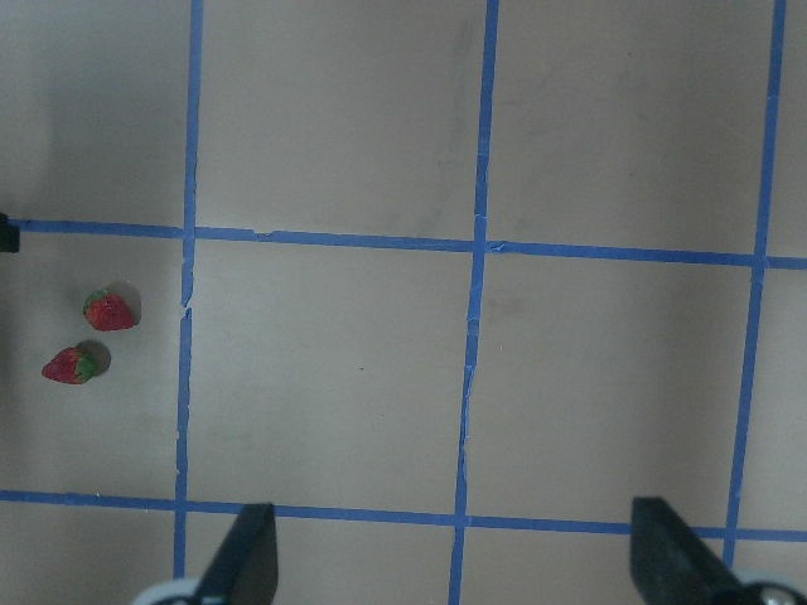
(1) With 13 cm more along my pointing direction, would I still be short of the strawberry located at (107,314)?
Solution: yes
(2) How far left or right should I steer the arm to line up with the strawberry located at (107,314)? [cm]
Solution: 25.5 cm left
